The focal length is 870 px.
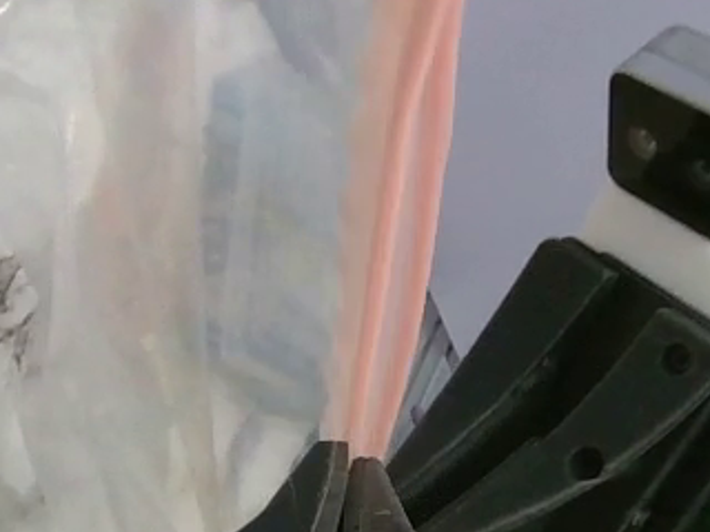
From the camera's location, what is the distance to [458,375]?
220 millimetres

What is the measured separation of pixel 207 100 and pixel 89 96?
0.333ft

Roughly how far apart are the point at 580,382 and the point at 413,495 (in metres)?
0.054

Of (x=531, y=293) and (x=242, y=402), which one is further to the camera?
(x=242, y=402)

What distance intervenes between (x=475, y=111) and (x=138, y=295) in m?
0.305

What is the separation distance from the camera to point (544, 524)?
0.711ft

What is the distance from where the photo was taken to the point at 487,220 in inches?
27.54

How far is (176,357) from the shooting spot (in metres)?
0.477

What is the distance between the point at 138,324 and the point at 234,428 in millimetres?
92

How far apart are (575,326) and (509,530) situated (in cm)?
5.4

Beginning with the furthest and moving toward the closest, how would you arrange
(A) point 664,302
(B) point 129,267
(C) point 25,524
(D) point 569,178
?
1. (D) point 569,178
2. (B) point 129,267
3. (C) point 25,524
4. (A) point 664,302

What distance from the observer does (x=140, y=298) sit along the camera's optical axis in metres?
0.462

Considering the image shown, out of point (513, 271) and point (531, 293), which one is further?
point (513, 271)

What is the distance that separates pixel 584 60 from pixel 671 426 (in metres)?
0.456

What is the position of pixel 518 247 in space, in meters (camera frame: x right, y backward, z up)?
(0.132, -0.706, 0.014)

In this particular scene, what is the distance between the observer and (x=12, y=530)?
1.192 ft

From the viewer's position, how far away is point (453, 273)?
2.421 feet

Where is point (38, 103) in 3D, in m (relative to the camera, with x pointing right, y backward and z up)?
(-0.152, -0.432, 0.077)

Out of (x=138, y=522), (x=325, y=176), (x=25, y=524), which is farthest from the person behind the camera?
(x=325, y=176)

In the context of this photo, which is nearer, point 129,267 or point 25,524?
point 25,524

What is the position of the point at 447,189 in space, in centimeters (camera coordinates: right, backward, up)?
(7.3, -69.3, 5.9)

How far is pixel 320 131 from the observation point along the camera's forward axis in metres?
0.594

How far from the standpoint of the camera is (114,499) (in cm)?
41.6
